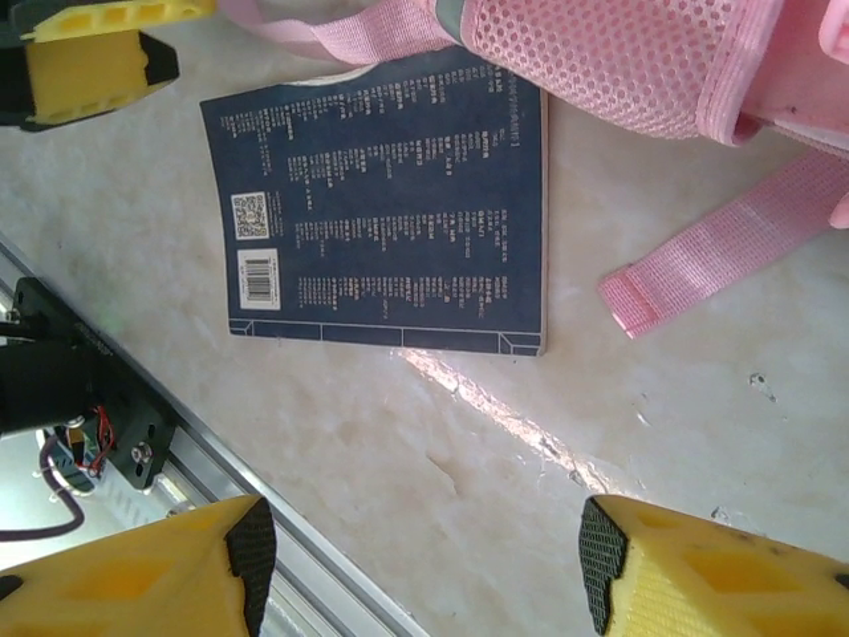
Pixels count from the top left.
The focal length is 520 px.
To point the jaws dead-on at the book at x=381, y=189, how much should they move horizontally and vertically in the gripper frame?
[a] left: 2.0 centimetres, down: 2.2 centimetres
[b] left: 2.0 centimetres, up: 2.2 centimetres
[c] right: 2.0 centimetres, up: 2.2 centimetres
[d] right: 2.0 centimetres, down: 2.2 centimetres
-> b
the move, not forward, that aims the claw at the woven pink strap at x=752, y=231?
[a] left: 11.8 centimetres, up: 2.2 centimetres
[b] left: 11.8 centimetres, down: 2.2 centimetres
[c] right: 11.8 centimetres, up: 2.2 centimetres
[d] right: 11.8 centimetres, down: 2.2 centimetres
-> c
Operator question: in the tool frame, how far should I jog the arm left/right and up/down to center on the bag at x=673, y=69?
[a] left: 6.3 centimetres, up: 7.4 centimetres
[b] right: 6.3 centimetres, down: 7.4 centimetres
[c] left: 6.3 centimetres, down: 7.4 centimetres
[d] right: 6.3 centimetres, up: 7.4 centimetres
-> d
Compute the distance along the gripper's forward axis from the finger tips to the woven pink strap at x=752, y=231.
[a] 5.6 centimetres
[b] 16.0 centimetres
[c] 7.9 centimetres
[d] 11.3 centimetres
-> d
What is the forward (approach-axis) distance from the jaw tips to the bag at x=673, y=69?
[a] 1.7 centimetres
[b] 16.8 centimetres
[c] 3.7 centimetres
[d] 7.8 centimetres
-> d
